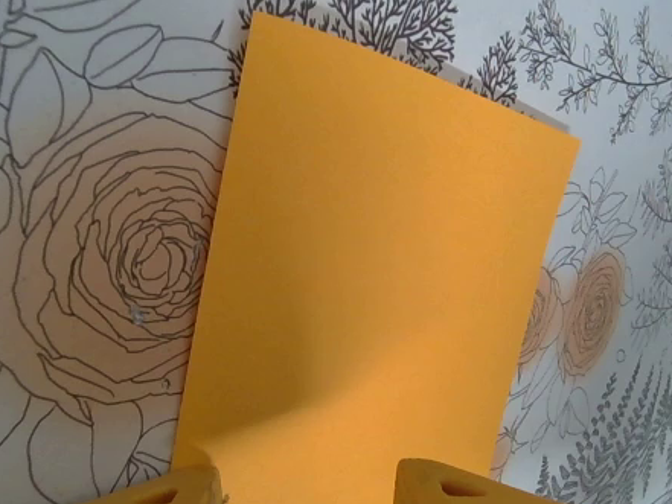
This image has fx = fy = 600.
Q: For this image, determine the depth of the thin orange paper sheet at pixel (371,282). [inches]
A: 4.1
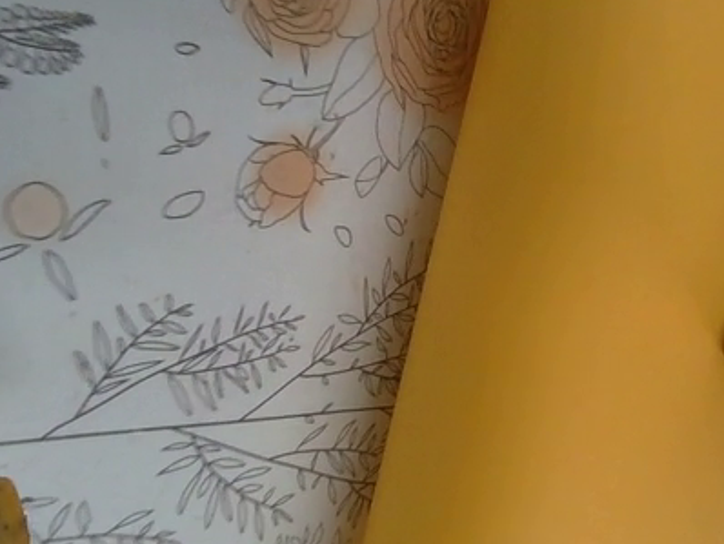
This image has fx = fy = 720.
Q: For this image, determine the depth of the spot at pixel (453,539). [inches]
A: 6.1
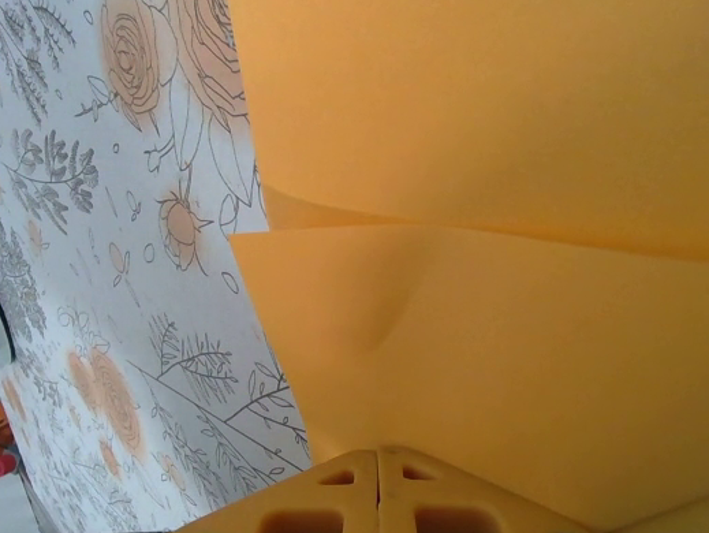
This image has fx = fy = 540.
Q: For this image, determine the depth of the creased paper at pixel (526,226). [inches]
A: 2.4
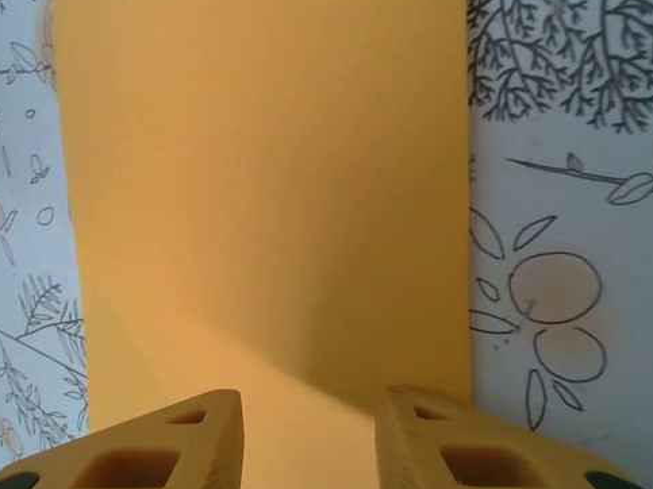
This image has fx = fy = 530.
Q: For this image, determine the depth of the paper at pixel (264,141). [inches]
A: 3.9
